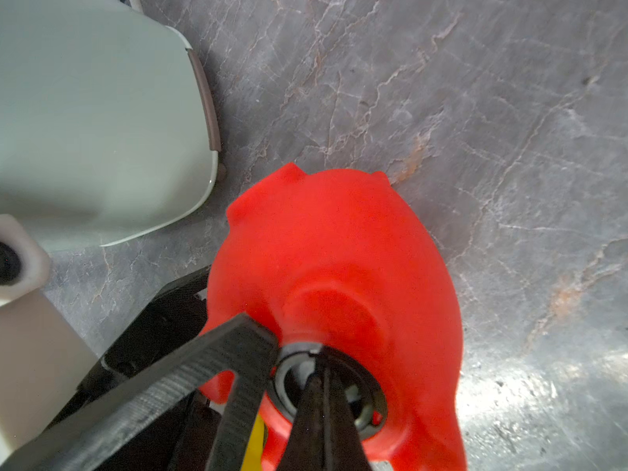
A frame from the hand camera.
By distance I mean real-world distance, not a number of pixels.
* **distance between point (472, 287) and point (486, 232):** 0.030 meters
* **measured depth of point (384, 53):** 0.151 meters
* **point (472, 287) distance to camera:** 0.146 meters
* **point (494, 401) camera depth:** 0.149 meters
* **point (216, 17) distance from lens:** 0.203 meters
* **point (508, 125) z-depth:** 0.128 meters
